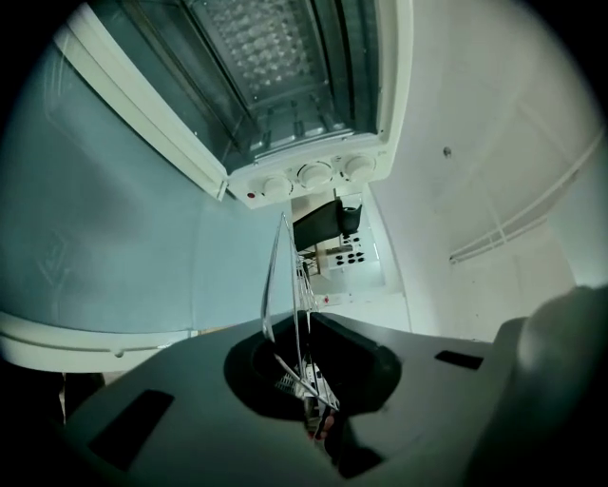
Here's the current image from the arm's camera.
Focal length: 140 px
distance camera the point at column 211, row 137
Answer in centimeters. 16 centimeters from the camera.
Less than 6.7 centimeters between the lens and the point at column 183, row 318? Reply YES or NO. NO
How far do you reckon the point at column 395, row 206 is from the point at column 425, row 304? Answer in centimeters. I'd say 228 centimeters.
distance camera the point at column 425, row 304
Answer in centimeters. Approximately 234 centimeters.
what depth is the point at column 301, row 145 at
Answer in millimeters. It's roughly 167 millimeters from the lens.
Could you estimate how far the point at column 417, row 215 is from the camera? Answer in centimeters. The camera is 281 centimeters from the point at column 417, row 215.
